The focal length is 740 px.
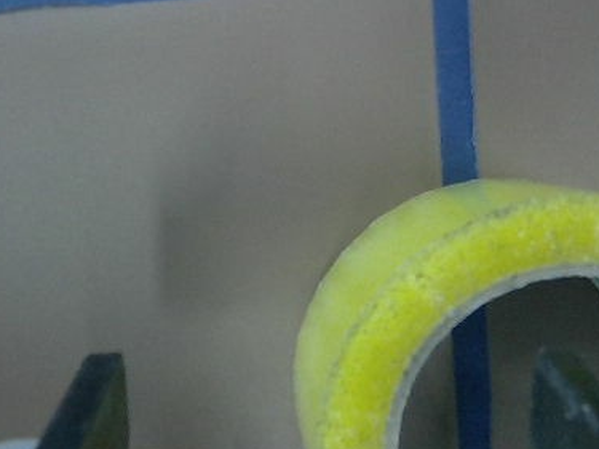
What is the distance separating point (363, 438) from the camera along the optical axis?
0.450 feet

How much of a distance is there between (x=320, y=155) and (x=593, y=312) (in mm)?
81

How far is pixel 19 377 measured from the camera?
7.08 inches

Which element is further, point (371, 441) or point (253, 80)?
point (253, 80)

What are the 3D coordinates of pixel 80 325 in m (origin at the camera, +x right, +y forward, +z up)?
(-0.054, 0.180, -0.025)

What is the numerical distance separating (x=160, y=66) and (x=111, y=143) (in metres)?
0.02

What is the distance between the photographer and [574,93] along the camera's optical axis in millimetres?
191

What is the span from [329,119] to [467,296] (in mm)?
64

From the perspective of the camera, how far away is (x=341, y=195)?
0.607 feet

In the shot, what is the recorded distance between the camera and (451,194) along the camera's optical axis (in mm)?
176

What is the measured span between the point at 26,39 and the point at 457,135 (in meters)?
0.11

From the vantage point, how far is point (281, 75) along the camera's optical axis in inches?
7.15

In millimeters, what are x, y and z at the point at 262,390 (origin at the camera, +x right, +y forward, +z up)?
(-9, 186, -41)

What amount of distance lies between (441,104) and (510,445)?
3.49 inches

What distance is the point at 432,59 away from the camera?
0.18 meters

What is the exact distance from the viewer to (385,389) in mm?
137

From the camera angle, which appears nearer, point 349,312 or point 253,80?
point 349,312

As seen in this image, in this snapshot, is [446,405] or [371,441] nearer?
[371,441]

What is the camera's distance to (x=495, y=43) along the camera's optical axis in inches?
7.38

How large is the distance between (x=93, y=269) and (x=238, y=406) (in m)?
0.05

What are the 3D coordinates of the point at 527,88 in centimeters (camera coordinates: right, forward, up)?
(5.8, 18.9, 3.5)
